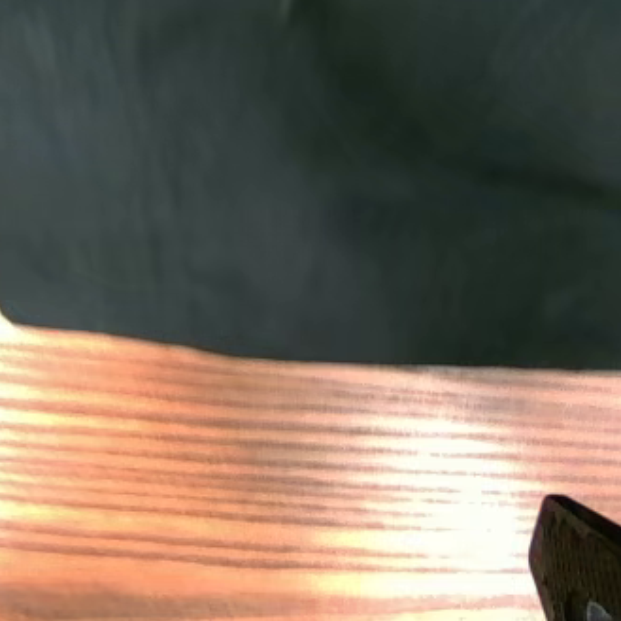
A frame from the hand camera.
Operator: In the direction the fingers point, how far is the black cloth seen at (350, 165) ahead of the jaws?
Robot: 5.0 in
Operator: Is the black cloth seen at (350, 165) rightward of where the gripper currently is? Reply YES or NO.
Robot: YES
